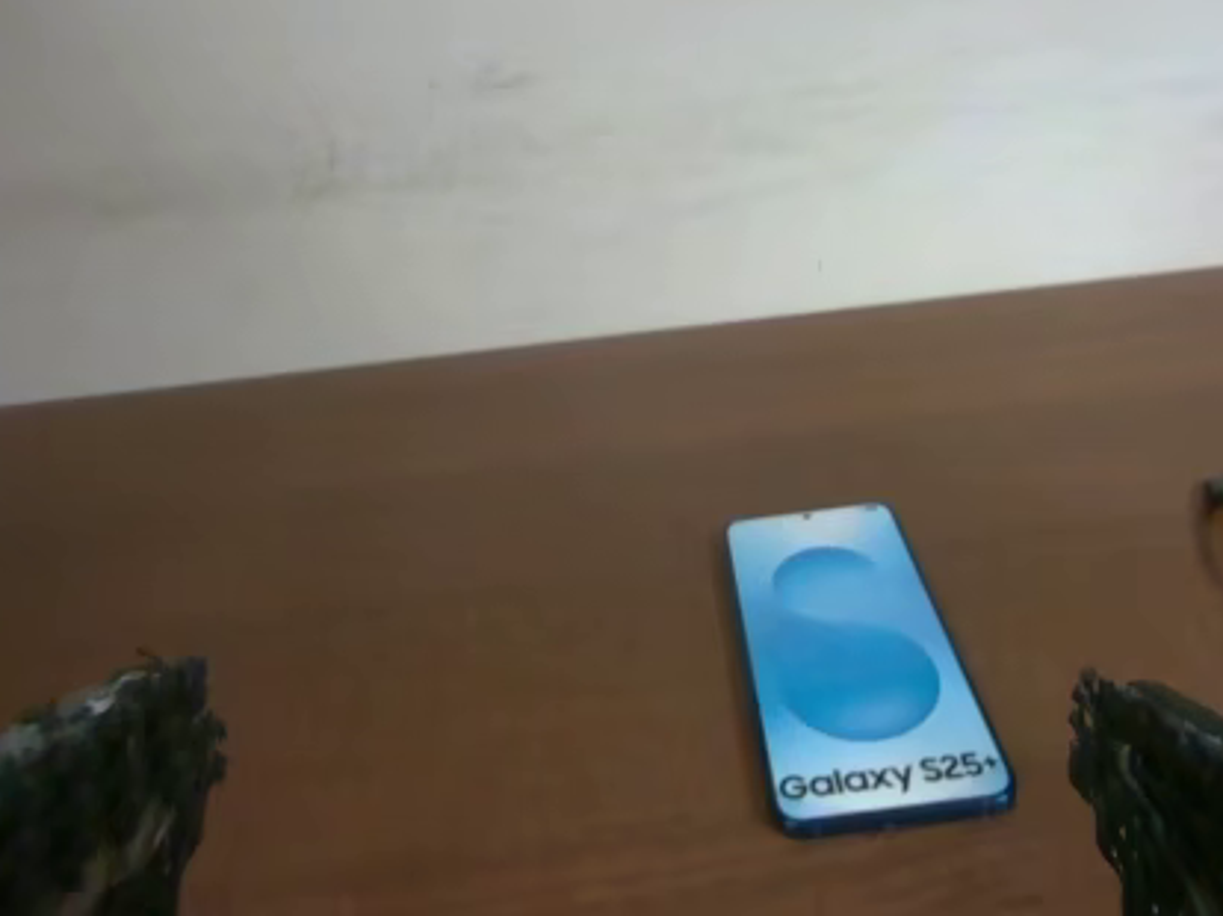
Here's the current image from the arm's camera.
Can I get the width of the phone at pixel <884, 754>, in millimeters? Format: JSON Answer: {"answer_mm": 73}
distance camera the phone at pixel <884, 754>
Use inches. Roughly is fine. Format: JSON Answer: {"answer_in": 12}
